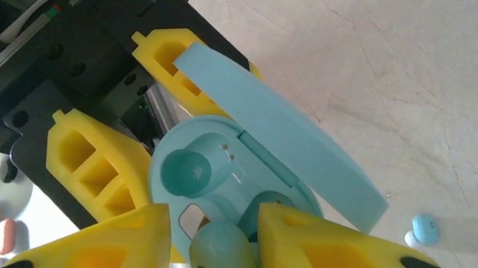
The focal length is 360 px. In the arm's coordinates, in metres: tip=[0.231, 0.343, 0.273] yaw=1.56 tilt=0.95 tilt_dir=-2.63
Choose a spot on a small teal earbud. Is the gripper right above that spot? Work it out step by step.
Small teal earbud: pixel (223, 263)
Where the gripper would land: (214, 222)
Offset right in the image ≈ 0.004 m
Offset up in the image ≈ -0.010 m
Image right, in the arm's axes = (cos(yaw), sin(yaw)) = (cos(1.56), sin(1.56)) = (0.011, 1.000)
Image up, in the arm's axes = (-sin(yaw), cos(yaw)) = (-1.000, 0.011)
Move = offset right × image right + offset up × image up = 0.004 × (0.011, 1.000) + (-0.010) × (-1.000, 0.011) = (0.010, 0.004) m
Target = tip + move = (0.231, 0.343) + (0.010, 0.004) = (0.241, 0.347) m
Distance to move = √(0.010² + 0.004²) = 0.011 m
Lined up (within 0.02 m)? 0.011 < 0.02, so yes
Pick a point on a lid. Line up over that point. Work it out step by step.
Lid: pixel (247, 103)
Where the gripper would land: (214, 222)
Offset right in the image ≈ 0.014 m
Offset up in the image ≈ 0.028 m
Image right, in the arm's axes = (cos(yaw), sin(yaw)) = (cos(1.56), sin(1.56)) = (0.011, 1.000)
Image up, in the arm's axes = (-sin(yaw), cos(yaw)) = (-1.000, 0.011)
Move = offset right × image right + offset up × image up = 0.014 × (0.011, 1.000) + 0.028 × (-1.000, 0.011) = (-0.028, 0.014) m
Target = tip + move = (0.231, 0.343) + (-0.028, 0.014) = (0.203, 0.357) m
Distance to move = √((-0.028)² + 0.014²) = 0.031 m
Lined up before moving (within 0.02 m)? 0.031 ≥ 0.02, so no
